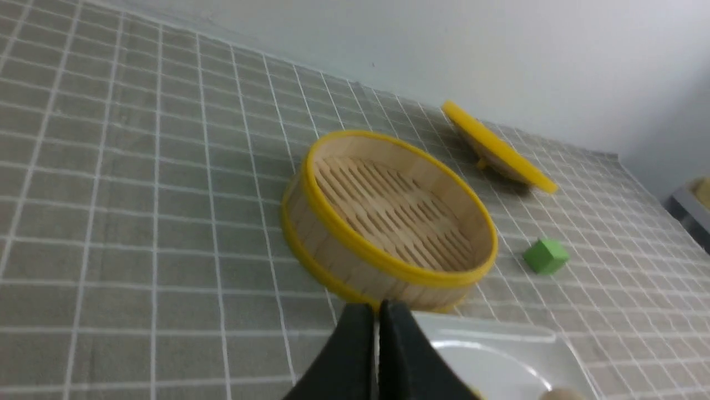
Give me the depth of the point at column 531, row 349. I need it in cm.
47.5

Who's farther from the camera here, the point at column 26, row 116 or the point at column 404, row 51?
point at column 404, row 51

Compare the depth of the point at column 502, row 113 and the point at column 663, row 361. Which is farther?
point at column 502, row 113

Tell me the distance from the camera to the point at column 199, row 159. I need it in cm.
48.0

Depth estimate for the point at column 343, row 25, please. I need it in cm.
69.8

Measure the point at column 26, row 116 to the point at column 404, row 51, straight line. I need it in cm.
50.1

